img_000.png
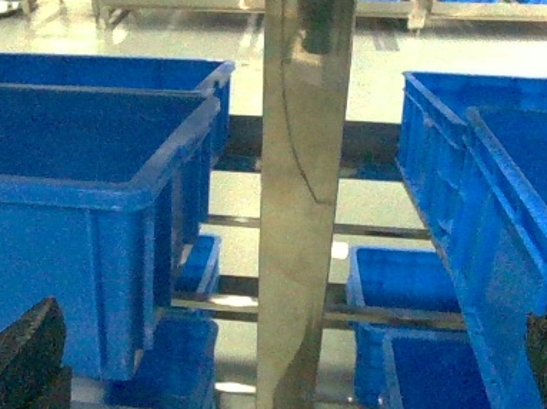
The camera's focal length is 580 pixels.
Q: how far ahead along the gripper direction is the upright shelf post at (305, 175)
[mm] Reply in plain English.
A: The along-axis distance from the fingertips to the upright shelf post at (305, 175) works out to 173 millimetres.
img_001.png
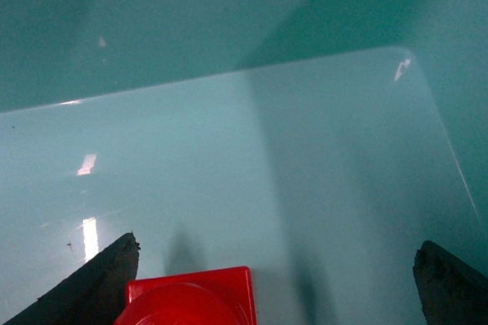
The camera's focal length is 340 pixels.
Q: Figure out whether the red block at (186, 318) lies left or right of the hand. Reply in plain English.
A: The red block at (186, 318) is positioned to the gripper's left.
